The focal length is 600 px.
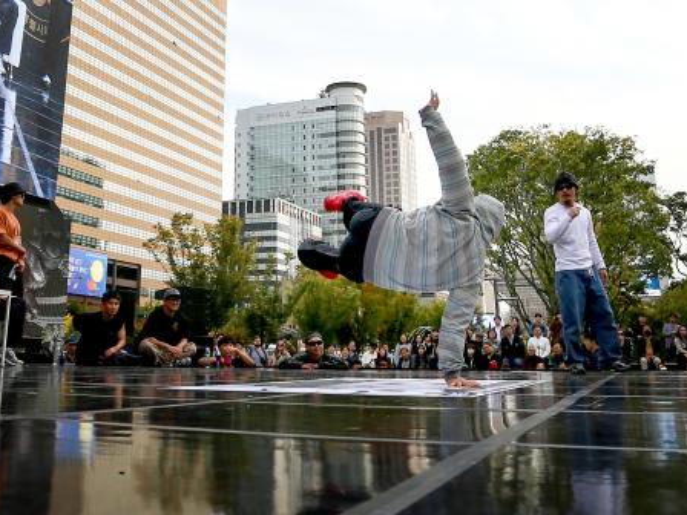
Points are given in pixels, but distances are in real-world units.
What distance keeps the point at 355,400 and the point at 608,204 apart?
20.1 metres

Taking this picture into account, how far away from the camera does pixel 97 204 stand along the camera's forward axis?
71.9 meters

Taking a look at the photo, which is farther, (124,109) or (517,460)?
(124,109)

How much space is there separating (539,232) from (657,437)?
2052cm

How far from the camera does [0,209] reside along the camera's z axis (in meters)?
6.50

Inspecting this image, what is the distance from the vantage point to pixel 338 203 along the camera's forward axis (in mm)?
3881

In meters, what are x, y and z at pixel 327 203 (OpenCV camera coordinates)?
(-0.10, -0.35, 3.95)

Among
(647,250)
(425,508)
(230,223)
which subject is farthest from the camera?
(230,223)

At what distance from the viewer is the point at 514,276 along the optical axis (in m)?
21.5

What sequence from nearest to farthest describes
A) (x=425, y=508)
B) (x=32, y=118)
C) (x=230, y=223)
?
1. (x=425, y=508)
2. (x=32, y=118)
3. (x=230, y=223)

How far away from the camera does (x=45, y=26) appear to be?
44.4 feet

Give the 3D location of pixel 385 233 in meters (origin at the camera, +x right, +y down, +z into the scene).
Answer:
(0.25, -0.14, 3.52)

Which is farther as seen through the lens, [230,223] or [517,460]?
[230,223]

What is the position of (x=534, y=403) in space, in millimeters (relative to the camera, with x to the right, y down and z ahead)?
(773, 592, 2381)

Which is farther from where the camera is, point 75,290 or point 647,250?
point 75,290

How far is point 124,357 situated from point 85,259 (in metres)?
47.8

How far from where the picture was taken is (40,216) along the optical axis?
48.1 feet

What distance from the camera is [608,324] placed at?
17.5ft

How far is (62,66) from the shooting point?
14.2 m

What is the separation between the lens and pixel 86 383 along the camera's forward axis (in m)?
3.75

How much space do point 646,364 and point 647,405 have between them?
8692 millimetres

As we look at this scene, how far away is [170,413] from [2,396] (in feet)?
3.60

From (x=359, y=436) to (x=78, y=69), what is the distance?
76.3 meters
